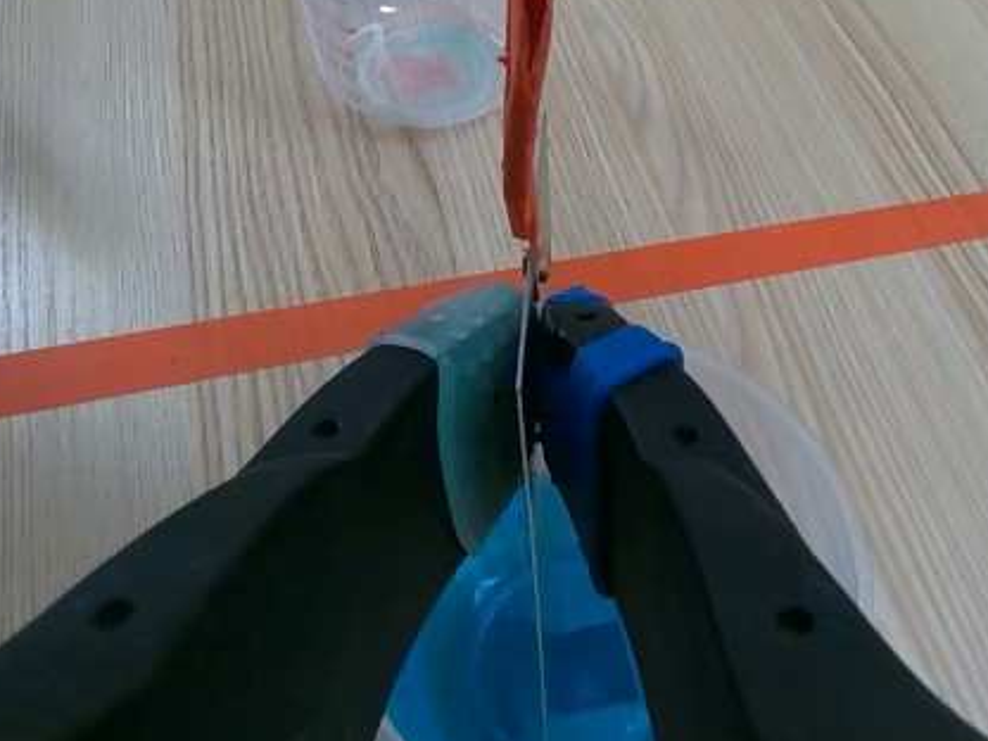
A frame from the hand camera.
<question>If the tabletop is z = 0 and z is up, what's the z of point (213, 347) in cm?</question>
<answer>0 centimetres.</answer>
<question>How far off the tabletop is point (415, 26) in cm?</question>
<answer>5 centimetres.</answer>
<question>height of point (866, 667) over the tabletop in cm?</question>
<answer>19 centimetres.</answer>
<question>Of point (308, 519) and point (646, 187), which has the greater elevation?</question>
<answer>Point (308, 519).</answer>
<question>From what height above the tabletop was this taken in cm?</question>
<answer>25 centimetres.</answer>
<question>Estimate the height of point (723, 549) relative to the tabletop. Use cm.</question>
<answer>18 centimetres.</answer>
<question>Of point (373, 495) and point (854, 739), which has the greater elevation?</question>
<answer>Point (854, 739).</answer>
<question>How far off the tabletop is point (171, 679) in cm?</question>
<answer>18 centimetres.</answer>
